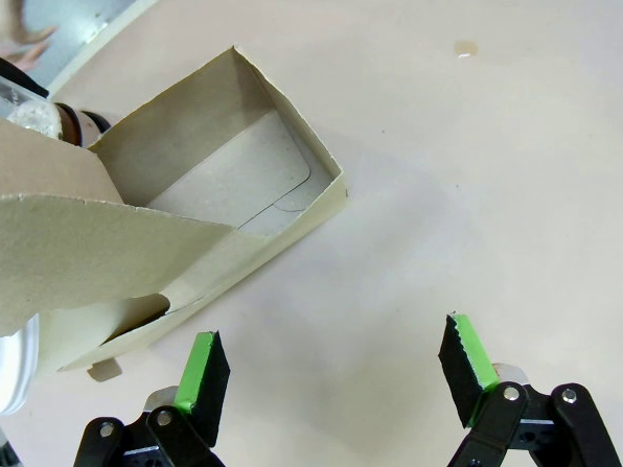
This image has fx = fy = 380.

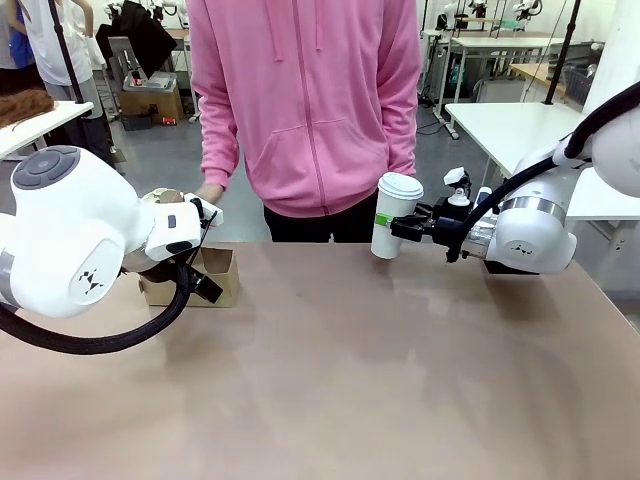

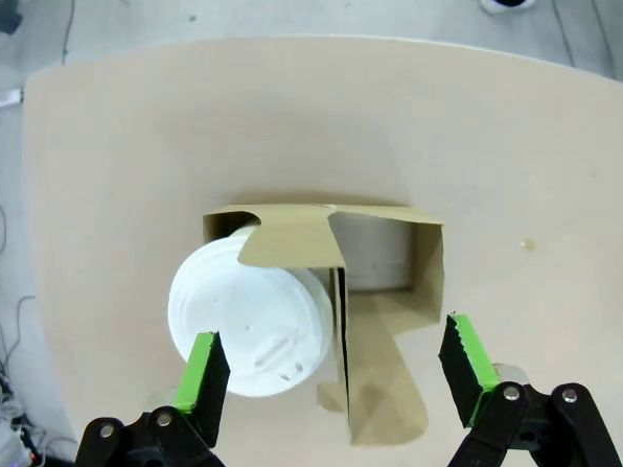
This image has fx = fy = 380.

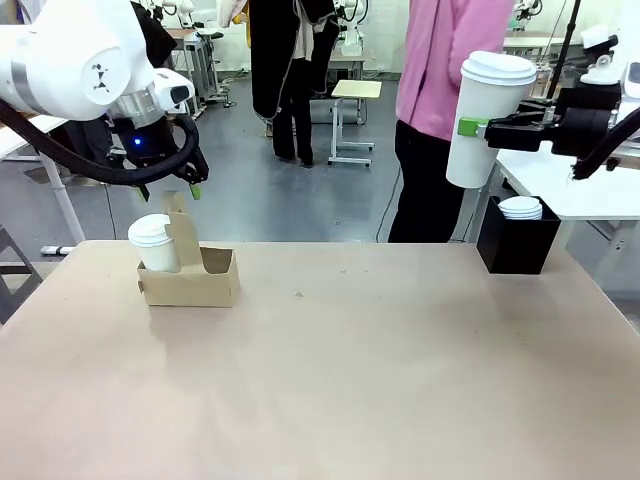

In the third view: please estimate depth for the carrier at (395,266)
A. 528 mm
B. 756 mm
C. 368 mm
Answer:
C
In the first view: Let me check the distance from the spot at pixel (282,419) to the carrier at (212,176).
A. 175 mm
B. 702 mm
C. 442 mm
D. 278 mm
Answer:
A
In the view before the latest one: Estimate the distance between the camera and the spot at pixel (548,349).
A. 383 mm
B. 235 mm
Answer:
A
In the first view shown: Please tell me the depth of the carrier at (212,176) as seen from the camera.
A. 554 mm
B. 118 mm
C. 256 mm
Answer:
C
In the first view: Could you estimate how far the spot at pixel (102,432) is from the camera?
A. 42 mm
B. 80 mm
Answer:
B
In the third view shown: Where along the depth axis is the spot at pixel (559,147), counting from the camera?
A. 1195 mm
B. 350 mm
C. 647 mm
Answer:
B
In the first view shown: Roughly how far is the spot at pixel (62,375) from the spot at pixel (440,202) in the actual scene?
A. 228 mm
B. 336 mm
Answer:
B
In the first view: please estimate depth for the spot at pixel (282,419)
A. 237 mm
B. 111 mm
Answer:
A
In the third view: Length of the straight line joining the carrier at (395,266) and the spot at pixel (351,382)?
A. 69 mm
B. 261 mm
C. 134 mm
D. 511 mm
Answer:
C
